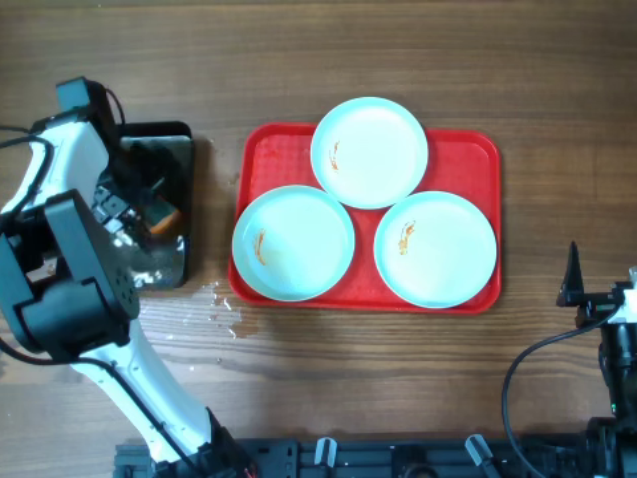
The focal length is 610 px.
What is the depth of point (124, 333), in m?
0.538
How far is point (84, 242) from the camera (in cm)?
50.5
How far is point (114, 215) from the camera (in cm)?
84.1
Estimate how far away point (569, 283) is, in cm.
70.1
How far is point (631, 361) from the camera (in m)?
0.666
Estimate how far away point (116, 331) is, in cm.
53.3
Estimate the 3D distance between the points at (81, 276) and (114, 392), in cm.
13.7
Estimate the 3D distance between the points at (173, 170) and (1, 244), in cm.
39.5
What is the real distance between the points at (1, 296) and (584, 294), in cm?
57.8
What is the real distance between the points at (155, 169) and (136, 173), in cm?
4.7
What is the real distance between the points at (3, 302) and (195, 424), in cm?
24.7
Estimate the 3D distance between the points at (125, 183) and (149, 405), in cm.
33.0
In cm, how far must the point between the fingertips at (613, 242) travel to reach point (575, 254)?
5.7
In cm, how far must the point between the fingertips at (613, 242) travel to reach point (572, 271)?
7.7
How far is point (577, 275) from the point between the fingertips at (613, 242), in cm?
7.8
